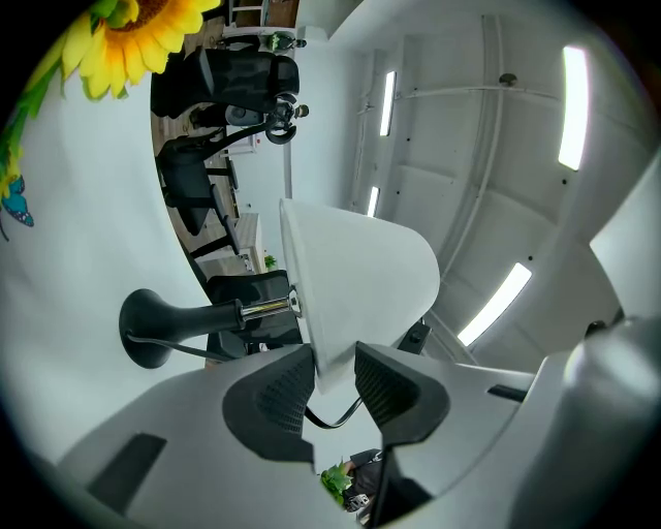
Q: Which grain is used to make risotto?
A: Rice, often arborio
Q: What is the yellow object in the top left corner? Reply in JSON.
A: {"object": "sunflower"}
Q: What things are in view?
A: Lamp, sunflower, butterfly, office chairs, ceiling lights, gripper
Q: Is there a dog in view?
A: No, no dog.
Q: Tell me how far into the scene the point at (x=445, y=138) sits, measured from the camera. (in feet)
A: roughly 5.5 feet
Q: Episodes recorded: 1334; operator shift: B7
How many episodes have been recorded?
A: 1334 episodes have been recorded.
